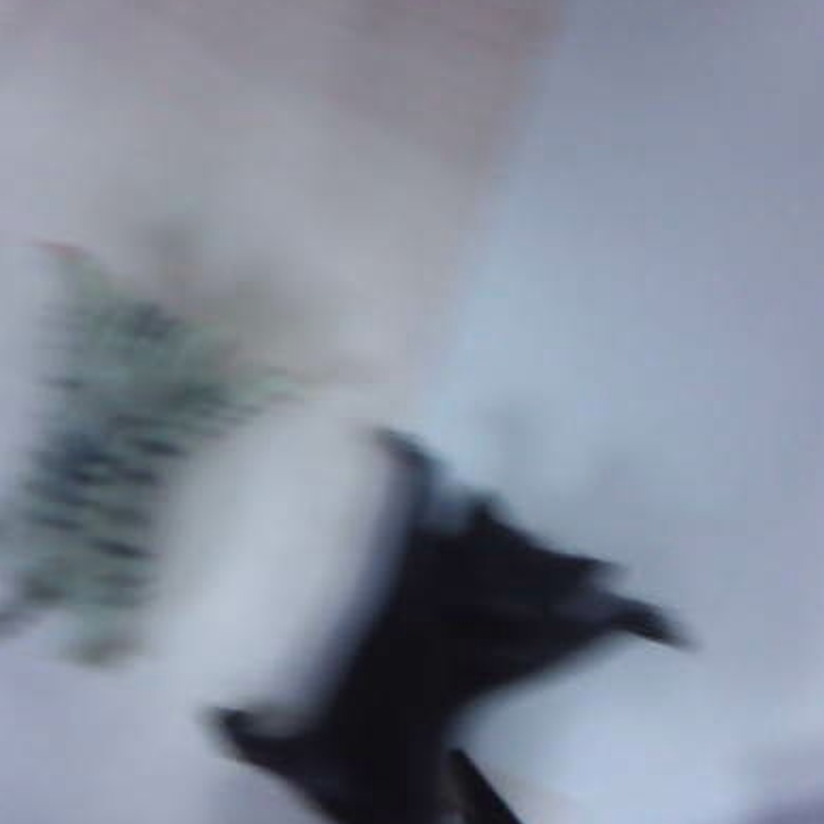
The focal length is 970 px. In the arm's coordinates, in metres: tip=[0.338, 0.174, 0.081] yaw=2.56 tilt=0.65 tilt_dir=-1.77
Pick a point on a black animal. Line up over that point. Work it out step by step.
Black animal: pixel (441, 667)
Going straight down, the gripper lands at: (312, 669)
Offset right in the image ≈ 0.019 m
Offset up in the image ≈ 0.002 m
Image right, in the arm's axes = (cos(yaw), sin(yaw)) = (cos(2.56), sin(2.56)) = (-0.836, 0.549)
Image up, in the arm's axes = (-sin(yaw), cos(yaw)) = (-0.549, -0.836)
Move = offset right * image right + offset up * image up = 0.019 * (-0.836, 0.549) + 0.002 * (-0.549, -0.836) = (-0.017, 0.009) m
New position = tip + move = (0.338, 0.174) + (-0.017, 0.009) = (0.321, 0.183) m
Distance to move = sqrt((-0.017)^2 + 0.009^2) = 0.019 m
Already lined up (within 0.02 m)? 0.019 < 0.02, so yes
